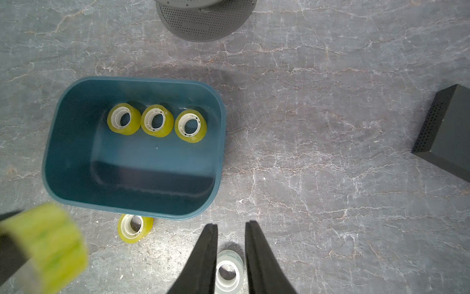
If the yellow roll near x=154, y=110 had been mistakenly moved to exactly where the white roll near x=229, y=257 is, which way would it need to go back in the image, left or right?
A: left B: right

A

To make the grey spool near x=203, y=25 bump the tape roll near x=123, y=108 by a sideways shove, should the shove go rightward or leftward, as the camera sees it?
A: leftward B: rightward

A

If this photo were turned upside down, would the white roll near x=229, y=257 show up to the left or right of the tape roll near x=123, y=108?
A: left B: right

A

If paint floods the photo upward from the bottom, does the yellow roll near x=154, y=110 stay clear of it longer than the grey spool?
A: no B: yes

A

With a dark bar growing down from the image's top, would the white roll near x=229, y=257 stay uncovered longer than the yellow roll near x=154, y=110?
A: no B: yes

B

